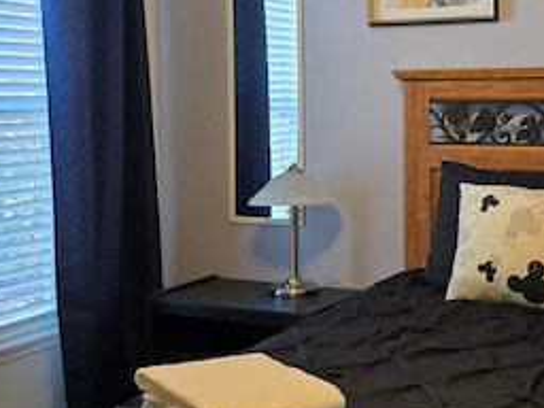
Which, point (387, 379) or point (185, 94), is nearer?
point (387, 379)

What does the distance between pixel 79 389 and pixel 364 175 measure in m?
1.30

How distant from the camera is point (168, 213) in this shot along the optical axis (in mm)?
3847

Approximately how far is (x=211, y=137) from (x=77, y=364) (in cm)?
104

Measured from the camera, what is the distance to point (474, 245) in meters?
2.53

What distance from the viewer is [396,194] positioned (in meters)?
3.30

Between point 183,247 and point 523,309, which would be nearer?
point 523,309

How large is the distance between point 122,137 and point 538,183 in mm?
1614

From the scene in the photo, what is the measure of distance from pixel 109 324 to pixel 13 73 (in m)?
0.99

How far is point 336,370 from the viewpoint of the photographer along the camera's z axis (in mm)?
1937

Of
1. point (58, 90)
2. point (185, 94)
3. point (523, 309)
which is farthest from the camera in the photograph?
point (185, 94)

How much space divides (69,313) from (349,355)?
1546mm

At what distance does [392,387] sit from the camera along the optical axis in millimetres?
1817

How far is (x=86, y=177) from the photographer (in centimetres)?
324

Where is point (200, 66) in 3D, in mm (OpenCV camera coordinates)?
(-295, -587, 3705)

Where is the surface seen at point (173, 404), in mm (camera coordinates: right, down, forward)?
(-169, 355, 1617)

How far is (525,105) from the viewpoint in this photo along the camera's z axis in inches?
117

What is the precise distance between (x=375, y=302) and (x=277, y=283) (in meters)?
1.02

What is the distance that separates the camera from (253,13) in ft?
11.6

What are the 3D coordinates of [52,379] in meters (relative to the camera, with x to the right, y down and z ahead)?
(-0.80, 0.64, 3.42)

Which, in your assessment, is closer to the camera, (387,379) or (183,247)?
(387,379)

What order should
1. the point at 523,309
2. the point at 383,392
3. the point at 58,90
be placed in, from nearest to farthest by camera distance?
the point at 383,392, the point at 523,309, the point at 58,90

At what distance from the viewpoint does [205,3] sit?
366 cm
